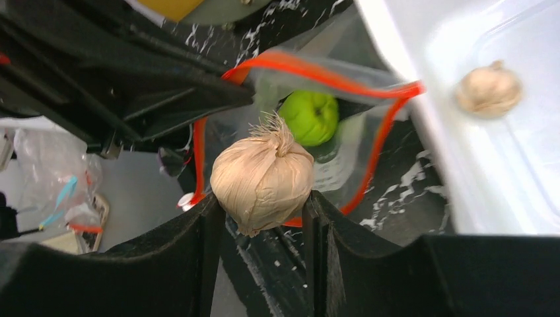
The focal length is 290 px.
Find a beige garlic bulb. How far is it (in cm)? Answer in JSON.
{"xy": [261, 178], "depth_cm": 12.1}
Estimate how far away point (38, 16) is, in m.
0.118
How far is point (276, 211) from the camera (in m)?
0.126
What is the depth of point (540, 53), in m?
0.254
